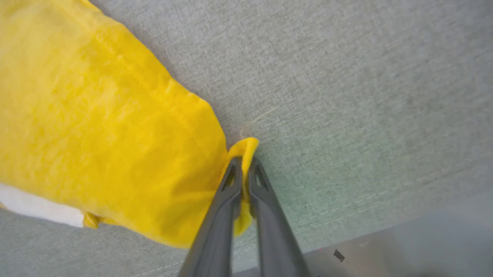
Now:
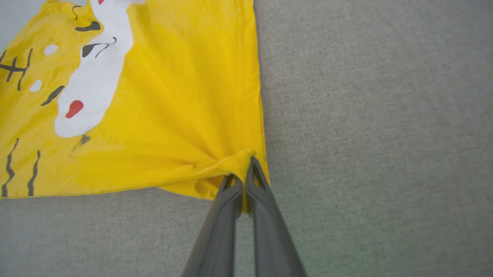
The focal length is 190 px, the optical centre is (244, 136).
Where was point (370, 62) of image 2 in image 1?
out of view
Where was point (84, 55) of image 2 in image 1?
out of view
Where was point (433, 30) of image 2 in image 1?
out of view
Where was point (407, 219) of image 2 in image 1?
[317, 42]
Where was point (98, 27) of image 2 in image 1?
out of view
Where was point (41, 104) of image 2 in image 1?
out of view
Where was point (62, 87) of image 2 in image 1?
out of view
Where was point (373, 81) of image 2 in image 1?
out of view
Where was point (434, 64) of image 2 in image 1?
out of view
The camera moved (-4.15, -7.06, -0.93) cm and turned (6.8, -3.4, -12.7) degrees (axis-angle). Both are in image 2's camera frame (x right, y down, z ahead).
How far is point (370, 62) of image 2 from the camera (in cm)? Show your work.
In image 1: out of view, so can't triangulate
Depth ~ 13.1 cm
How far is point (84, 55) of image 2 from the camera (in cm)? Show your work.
In image 1: out of view, so can't triangulate
Depth ~ 19.6 cm
